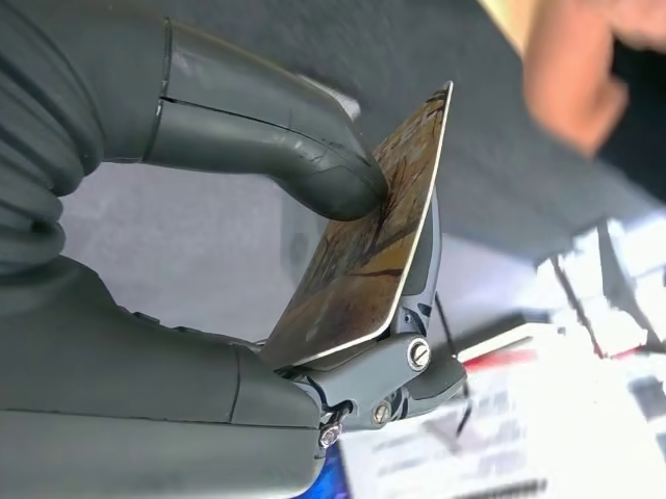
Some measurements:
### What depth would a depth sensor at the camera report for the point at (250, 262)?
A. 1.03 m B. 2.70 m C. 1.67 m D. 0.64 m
B.

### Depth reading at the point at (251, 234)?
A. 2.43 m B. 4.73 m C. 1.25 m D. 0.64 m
A.

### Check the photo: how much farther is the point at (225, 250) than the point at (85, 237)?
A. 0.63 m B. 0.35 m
B.

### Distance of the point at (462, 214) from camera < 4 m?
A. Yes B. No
A.

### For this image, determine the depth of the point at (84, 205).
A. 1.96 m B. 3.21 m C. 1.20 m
A.

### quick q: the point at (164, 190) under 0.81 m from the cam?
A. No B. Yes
A.

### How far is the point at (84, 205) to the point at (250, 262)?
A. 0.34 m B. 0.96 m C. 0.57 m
B.

